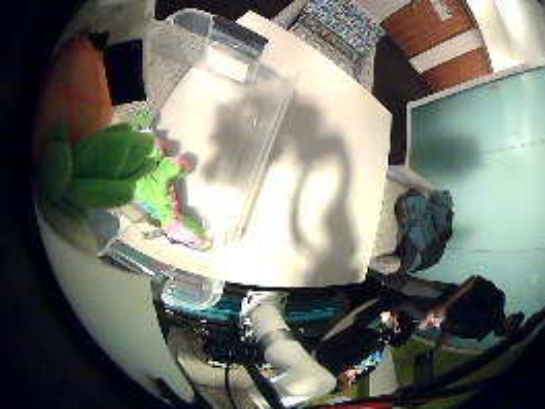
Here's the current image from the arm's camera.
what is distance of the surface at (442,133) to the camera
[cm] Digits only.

118.1

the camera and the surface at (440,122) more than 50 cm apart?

yes

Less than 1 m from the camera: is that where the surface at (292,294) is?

yes

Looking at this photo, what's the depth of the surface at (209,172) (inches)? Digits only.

13.8

